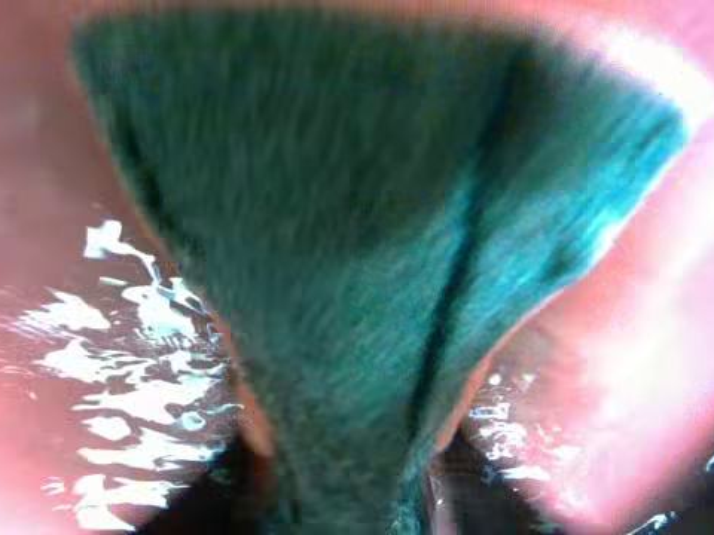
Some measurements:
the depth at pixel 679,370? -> roughly 8.2 centimeters
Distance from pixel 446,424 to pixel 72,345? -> roughly 6.3 centimeters
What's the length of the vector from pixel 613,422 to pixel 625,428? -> roughly 0.3 centimeters
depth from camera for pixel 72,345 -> roughly 7.7 centimeters
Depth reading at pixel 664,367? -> roughly 8.1 centimeters
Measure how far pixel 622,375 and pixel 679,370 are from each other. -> roughly 0.9 centimeters
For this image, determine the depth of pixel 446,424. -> roughly 8.4 centimeters
